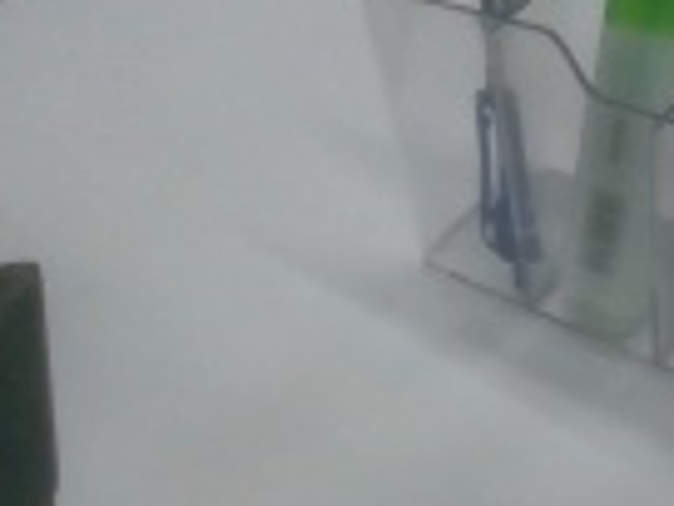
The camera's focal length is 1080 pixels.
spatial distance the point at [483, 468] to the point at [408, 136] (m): 0.09
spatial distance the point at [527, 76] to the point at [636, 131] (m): 0.03
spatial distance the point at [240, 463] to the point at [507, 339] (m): 0.08
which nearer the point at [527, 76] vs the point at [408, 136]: point at [527, 76]
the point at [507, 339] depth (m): 0.31
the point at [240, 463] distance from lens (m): 0.30
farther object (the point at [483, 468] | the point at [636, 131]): point at [483, 468]
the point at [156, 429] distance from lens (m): 0.31
